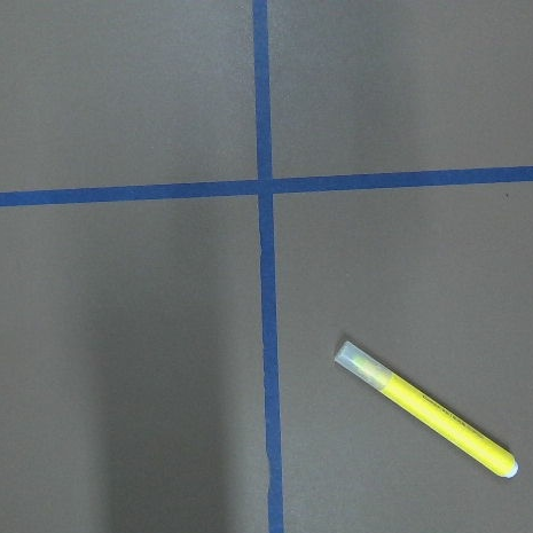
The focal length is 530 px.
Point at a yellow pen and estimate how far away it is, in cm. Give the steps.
Location: (426, 410)
Edge pixels: (340, 349), (516, 472)
Size in pixels = √((516 - 340)² + (472 - 349)²) = 215 px
Physical size ≈ 13.6 cm
Depth = focal length · physical size / size in pixels = 530 · 13.6 / 215 = 33.5 cm
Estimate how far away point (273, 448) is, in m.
0.357
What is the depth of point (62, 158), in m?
0.370
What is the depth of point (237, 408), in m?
0.359
